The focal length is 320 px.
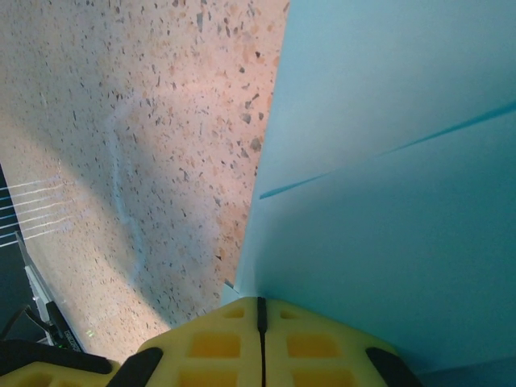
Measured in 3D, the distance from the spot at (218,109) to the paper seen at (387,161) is 48 mm.
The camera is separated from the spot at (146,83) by 109 mm.
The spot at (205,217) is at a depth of 105 mm.
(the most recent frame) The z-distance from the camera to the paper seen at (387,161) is 57 mm.
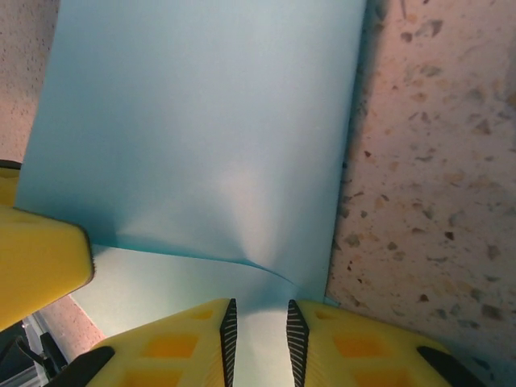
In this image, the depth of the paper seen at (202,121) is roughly 97 mm.
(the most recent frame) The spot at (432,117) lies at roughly 57 mm from the camera.
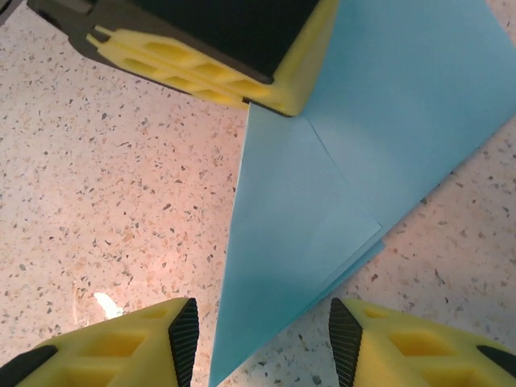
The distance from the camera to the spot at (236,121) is 171 mm.
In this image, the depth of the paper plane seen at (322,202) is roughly 135 mm.
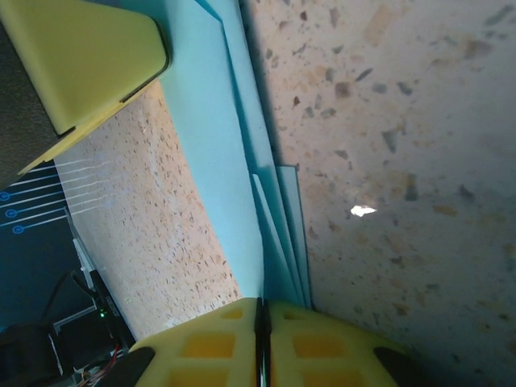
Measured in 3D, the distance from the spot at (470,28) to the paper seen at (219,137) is 64 mm.
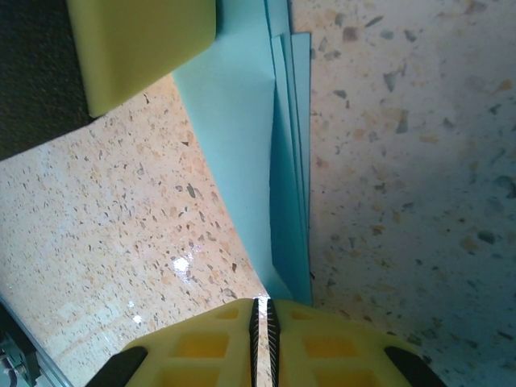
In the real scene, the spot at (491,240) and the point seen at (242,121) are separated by 62 mm, point to point.
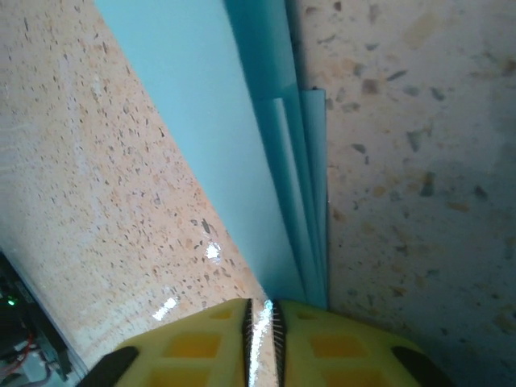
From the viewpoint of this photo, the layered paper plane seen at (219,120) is 73 mm away.
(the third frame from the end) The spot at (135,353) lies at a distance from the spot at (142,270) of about 186 mm.
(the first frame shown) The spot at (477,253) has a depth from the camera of 51 mm.
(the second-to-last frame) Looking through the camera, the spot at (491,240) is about 61 mm away.
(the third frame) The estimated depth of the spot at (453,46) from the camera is 154 mm.
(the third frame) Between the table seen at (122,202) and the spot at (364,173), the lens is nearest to the spot at (364,173).
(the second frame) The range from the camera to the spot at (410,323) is 70 mm.
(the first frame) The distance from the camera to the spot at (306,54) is 62 mm.
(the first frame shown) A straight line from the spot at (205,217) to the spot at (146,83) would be 51 mm long.
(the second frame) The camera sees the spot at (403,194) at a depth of 64 mm.
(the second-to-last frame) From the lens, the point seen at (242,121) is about 86 mm away.
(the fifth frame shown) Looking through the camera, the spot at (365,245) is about 76 mm away.
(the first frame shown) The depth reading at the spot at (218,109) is 86 mm.
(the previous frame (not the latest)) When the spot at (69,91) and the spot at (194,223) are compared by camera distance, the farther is the spot at (194,223).
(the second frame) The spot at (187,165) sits 107 mm from the camera.
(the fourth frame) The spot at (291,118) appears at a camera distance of 68 mm.
